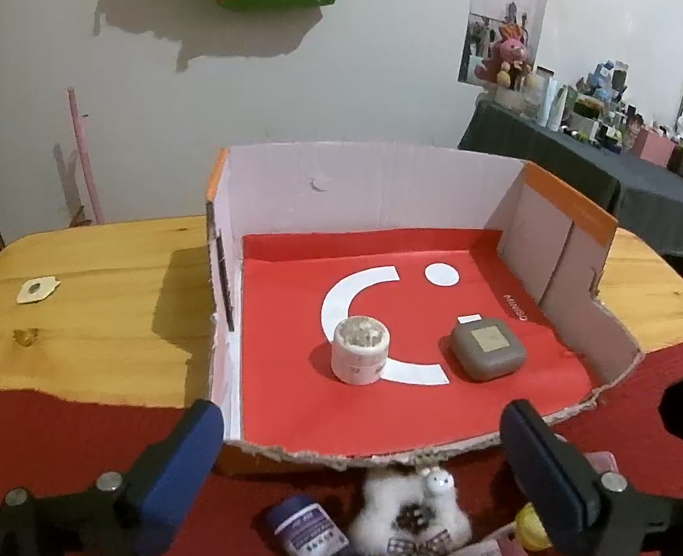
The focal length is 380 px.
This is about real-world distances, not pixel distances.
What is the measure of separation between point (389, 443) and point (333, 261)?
18.6cm

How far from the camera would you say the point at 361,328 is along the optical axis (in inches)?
9.20

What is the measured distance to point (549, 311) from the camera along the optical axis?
30.6 centimetres

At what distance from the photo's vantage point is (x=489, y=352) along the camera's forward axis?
24.1 cm

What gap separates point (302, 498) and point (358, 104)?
3.820ft

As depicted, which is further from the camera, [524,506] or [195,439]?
[524,506]

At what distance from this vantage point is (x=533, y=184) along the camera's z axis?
1.042 feet

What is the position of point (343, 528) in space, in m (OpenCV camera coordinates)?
(0.000, 0.126, 0.160)

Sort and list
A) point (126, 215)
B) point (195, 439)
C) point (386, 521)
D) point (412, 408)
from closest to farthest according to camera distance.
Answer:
point (195, 439) < point (386, 521) < point (412, 408) < point (126, 215)

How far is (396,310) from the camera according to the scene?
30.1cm

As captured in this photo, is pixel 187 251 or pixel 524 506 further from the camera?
pixel 187 251

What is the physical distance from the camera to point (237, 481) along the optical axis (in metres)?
0.178

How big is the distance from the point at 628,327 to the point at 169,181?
1.258 meters

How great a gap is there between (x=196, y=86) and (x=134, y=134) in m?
0.255

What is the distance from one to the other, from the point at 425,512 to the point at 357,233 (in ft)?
0.789

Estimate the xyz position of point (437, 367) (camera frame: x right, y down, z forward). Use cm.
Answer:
(6.7, 6.2, 25.2)

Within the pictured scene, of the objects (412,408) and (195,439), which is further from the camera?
(412,408)

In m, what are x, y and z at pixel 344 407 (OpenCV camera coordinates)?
(0.001, 0.078, 0.219)

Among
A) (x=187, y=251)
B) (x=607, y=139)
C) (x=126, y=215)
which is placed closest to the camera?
(x=187, y=251)

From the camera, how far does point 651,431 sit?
0.665 ft

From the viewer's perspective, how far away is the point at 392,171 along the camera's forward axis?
1.043 feet

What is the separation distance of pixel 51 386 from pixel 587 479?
311 mm

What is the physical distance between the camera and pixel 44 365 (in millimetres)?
225
